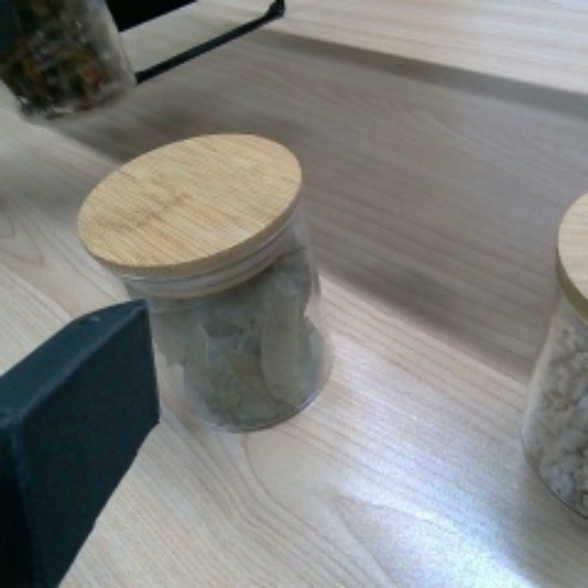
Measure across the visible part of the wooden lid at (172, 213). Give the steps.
True span ≈ 6.3 cm
Edges: (85, 243), (299, 172)
Apparent span = √((299 − 85)² + (243 − 172)²) = 225 px
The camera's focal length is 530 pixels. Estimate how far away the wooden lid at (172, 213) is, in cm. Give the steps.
Distance = focal length × true span / apparent span = 530 × 6.3 / 225 = 14.8 cm
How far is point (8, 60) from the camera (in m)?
0.249
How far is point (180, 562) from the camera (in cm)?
16.5
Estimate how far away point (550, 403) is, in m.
0.150
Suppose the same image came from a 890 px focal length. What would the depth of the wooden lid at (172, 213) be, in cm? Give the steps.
Distance = focal length × true span / apparent span = 890 × 6.3 / 225 = 24.9 cm
